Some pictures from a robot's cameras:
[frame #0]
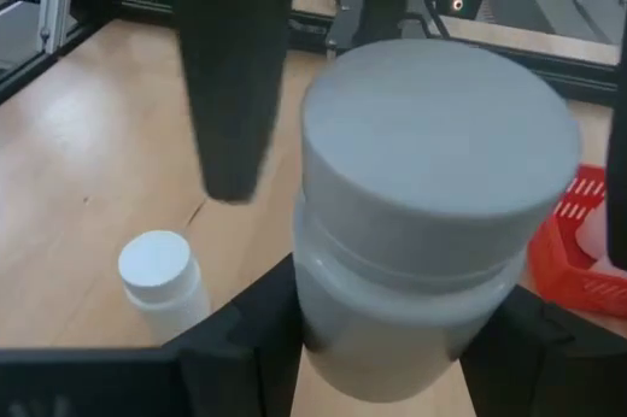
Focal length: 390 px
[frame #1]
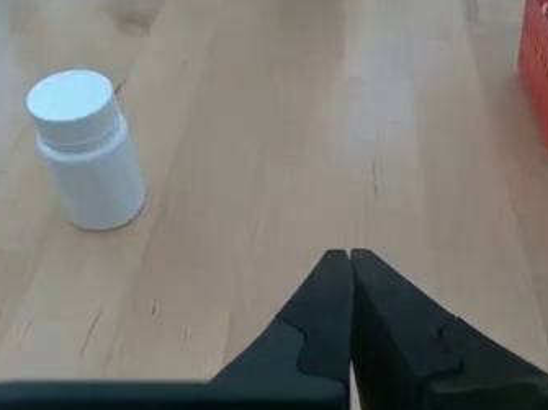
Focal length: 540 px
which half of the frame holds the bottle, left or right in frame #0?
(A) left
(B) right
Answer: A
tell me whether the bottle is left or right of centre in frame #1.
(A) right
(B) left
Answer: B
